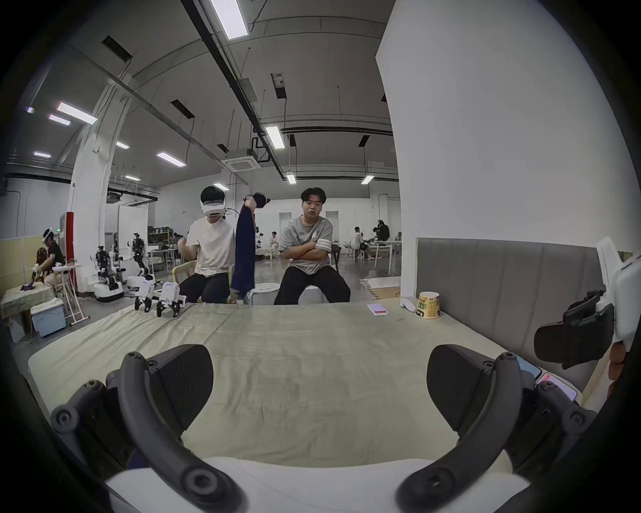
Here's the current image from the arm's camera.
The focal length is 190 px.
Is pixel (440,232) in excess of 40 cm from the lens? yes
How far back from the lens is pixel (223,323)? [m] 0.792 m
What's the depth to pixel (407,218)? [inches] 57.2 in
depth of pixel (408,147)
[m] 1.266 m
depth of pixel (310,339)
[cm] 68.2 cm
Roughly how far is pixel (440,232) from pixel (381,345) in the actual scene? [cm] 78.0 cm
